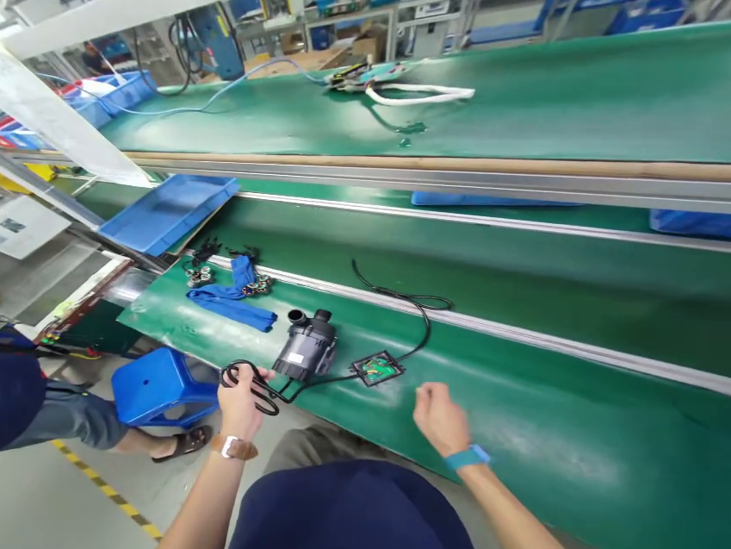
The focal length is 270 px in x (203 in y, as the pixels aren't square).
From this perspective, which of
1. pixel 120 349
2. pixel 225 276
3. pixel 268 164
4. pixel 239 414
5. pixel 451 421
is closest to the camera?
pixel 239 414

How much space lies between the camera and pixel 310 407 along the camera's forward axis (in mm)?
609

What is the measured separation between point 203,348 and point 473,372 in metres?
0.688

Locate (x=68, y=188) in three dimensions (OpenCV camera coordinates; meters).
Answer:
(-2.549, -1.022, 1.756)

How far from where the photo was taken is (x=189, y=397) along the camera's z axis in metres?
0.919

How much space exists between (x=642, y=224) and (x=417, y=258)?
23.32 inches

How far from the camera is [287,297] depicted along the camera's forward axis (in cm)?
79.2

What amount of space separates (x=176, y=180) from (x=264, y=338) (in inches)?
44.06

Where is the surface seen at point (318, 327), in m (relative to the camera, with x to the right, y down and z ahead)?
(-0.108, 0.159, 0.606)

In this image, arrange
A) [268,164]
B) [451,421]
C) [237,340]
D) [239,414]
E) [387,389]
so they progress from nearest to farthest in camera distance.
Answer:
[239,414], [268,164], [451,421], [387,389], [237,340]

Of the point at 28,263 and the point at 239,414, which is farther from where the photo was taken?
the point at 28,263

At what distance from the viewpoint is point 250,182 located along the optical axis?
1146mm

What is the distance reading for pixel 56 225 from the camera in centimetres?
92.7

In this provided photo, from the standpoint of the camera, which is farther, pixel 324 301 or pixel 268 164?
pixel 324 301

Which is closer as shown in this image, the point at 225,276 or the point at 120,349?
the point at 225,276

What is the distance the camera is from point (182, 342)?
0.697 m

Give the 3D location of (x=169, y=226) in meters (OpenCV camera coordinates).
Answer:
(-0.737, -0.249, 0.879)

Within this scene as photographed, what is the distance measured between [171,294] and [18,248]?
0.839 m

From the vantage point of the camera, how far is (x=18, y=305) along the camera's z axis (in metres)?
0.797

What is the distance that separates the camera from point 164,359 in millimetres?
960

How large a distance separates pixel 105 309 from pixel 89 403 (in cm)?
46.7

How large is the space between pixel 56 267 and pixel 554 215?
1915 mm

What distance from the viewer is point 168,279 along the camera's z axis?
84.8 cm
